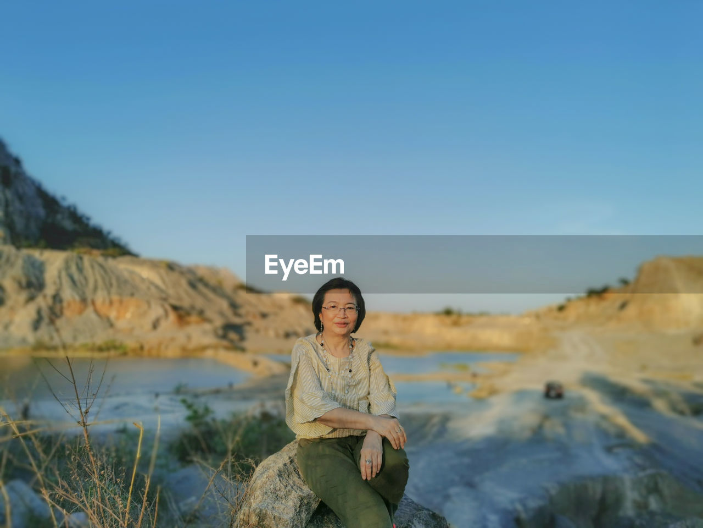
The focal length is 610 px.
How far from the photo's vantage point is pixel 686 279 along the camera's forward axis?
5297 cm

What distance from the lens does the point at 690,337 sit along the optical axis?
44375mm

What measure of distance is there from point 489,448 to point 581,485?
11.8ft

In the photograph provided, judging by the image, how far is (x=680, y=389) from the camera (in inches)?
1180

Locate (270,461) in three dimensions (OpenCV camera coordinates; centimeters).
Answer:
(-54, 131, 403)

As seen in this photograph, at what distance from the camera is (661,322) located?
5134 cm

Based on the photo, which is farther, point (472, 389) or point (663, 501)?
point (472, 389)

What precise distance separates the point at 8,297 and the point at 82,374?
20.0 m

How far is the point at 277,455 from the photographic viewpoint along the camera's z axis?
13.4ft

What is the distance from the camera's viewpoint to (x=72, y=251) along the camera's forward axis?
81.3ft

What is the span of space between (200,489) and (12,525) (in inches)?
249

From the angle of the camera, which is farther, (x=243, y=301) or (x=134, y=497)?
(x=243, y=301)

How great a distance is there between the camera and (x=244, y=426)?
33.9ft

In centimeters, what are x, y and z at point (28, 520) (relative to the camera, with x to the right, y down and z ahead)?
(-147, 116, 276)

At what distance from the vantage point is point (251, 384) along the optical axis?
2305 cm

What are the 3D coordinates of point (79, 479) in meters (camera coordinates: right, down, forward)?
(-1.55, 1.23, 3.46)

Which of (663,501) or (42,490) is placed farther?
(663,501)

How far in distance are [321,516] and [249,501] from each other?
19.0 inches

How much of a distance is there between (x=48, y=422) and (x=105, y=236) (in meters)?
25.8

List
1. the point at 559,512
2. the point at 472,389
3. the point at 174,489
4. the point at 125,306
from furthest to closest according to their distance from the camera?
the point at 472,389 > the point at 125,306 > the point at 559,512 > the point at 174,489

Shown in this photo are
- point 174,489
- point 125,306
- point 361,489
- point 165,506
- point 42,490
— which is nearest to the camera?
point 42,490

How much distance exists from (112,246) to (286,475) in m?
24.3

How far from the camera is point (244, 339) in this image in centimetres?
3244
